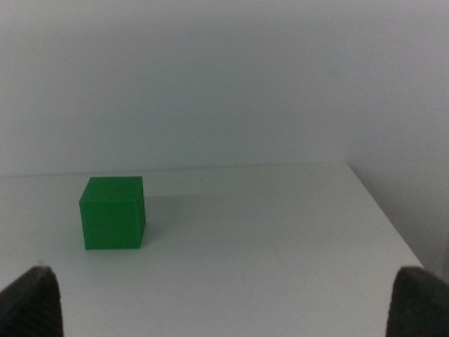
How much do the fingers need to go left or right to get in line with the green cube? 82 mm to the left
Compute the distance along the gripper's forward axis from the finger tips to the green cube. 333 mm
